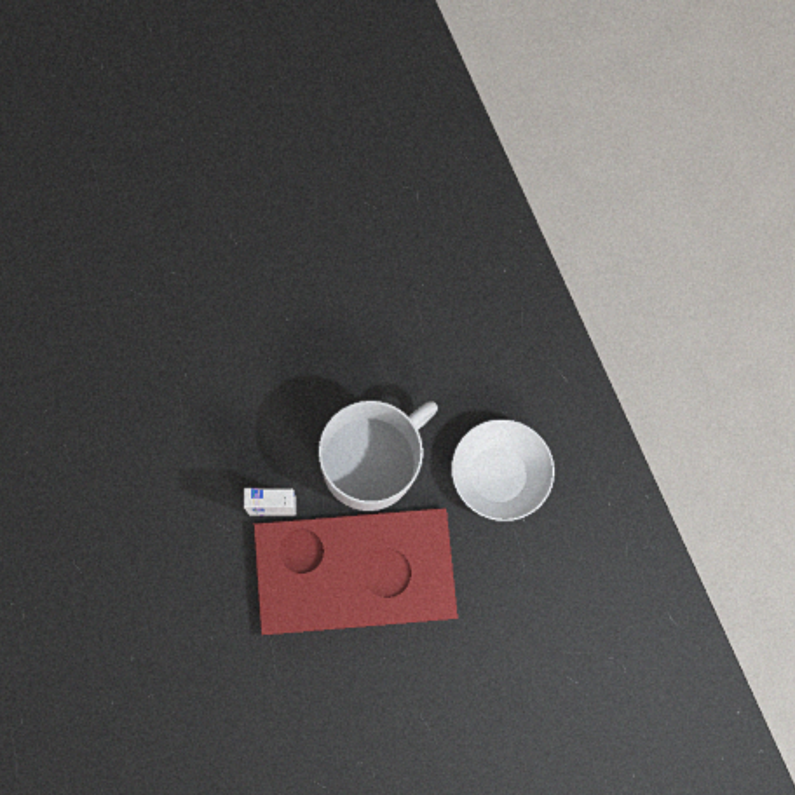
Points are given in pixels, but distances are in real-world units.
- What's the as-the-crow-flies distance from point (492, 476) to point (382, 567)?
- 12.6 centimeters
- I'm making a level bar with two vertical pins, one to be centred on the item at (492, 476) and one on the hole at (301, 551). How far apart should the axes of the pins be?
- 18.6 centimeters
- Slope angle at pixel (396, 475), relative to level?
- 0 deg
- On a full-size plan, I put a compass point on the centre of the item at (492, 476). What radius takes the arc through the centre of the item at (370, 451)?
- 11.5 centimeters
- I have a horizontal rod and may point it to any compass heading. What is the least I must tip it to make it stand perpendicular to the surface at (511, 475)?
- 90 deg
